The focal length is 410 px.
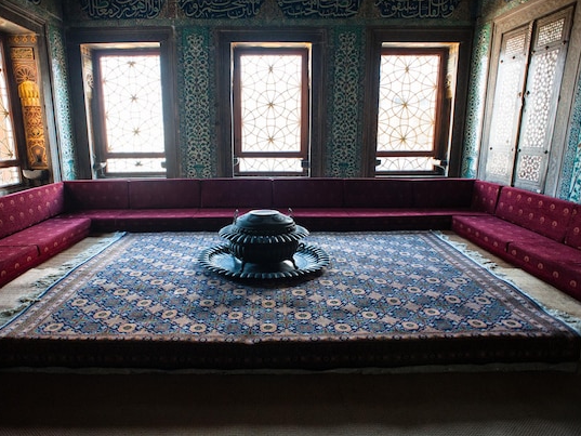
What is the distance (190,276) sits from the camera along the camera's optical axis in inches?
119

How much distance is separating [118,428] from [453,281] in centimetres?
234

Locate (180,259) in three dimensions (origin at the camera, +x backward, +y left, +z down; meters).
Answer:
(-3.41, 0.94, 0.35)

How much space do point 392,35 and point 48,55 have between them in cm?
427

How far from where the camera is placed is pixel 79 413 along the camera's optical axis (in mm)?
1783

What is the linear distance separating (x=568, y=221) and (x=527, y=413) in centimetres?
207

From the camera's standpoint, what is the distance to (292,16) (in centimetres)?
533

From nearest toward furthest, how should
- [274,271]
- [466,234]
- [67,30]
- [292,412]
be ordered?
[292,412] < [274,271] < [466,234] < [67,30]

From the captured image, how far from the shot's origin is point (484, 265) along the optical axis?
132 inches

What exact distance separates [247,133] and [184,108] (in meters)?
0.91

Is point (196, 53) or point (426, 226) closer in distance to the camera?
point (426, 226)

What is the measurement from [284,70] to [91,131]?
9.16 ft

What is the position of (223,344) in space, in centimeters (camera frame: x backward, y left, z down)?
(-207, 34, 65)

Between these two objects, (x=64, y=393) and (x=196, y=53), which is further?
(x=196, y=53)

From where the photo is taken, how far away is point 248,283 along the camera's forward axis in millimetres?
2881

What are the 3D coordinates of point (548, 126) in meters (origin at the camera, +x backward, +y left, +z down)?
(-4.04, -2.46, -0.88)

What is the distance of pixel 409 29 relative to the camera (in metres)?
5.40

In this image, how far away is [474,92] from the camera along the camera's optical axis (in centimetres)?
544

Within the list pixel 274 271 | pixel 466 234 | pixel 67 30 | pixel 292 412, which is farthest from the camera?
pixel 67 30

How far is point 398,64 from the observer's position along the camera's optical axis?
5657mm

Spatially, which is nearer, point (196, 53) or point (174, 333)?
point (174, 333)

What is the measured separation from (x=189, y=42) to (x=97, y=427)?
15.9 feet

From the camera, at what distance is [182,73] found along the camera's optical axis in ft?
17.6
